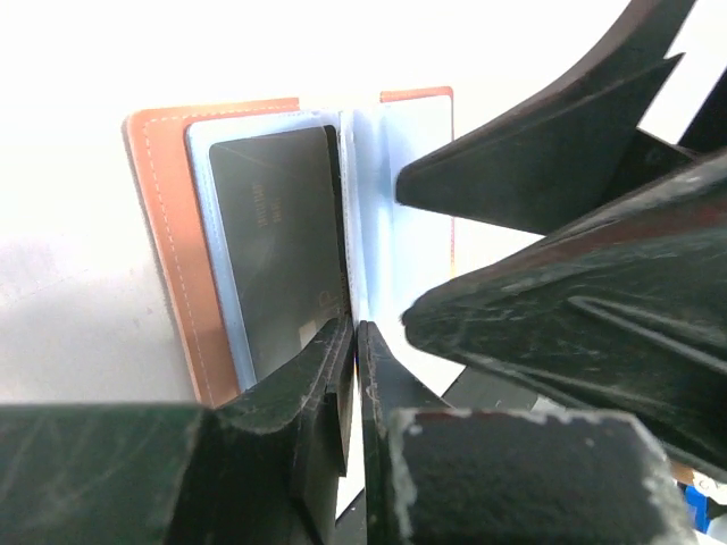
Depth to point (260, 216), please. Roughly is fine.
=> The camera is 15 centimeters from point (260, 216).
What's the range from the camera to point (240, 98)? Roughly is fine.
=> I'd estimate 14 centimeters.
Check which of point (461, 277) and point (125, 506) is farther from the camera.
=> I'd go with point (461, 277).
How much further from the camera does point (454, 21) appear to be than point (496, 144)? Roughly is fine.
=> About 5 centimeters.
